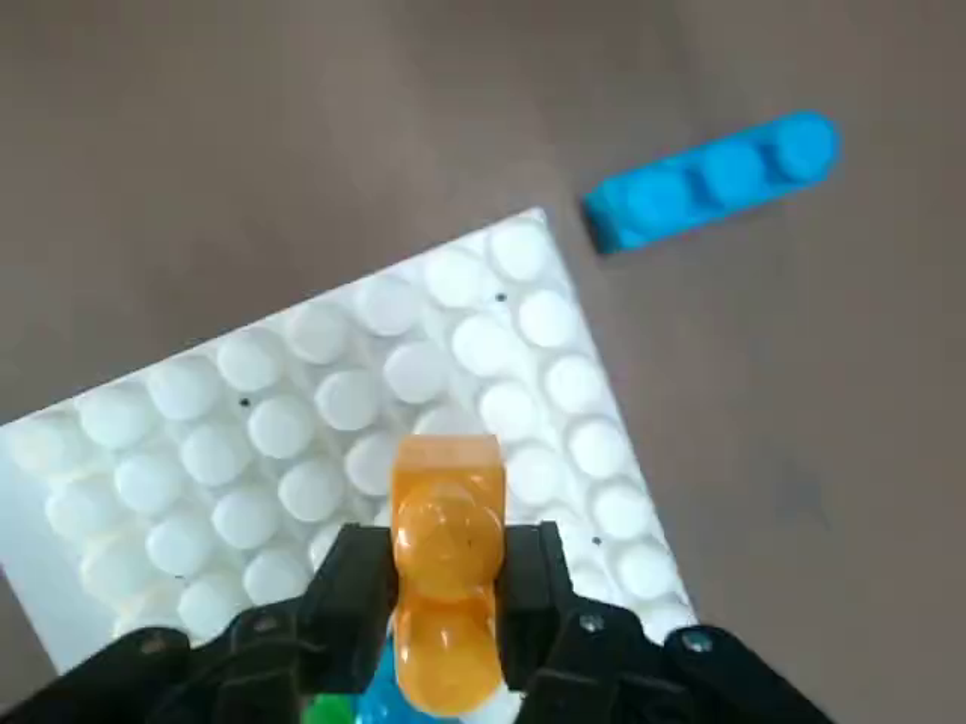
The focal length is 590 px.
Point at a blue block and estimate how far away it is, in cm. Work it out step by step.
Pixel: (702, 184)
Edges: (701, 147), (726, 215)
Size in the image = sqrt((726 - 701)^2 + (215 - 147)^2) = 72 px
Physical size ≈ 3.1 cm
Distance = focal length * physical size / size in the image = 590 * 3.1 / 72 = 25.4 cm
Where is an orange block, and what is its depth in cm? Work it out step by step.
Pixel: (447, 478)
Edges: (400, 576), (495, 576)
Size in the image = 495 - 400 = 95 px
Physical size ≈ 2.1 cm
Distance = focal length * physical size / size in the image = 590 * 2.1 / 95 = 13.0 cm
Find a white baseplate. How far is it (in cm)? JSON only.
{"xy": [203, 475], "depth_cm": 25.3}
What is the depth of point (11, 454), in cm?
26.9
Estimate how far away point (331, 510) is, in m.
0.26
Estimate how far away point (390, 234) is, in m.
0.28
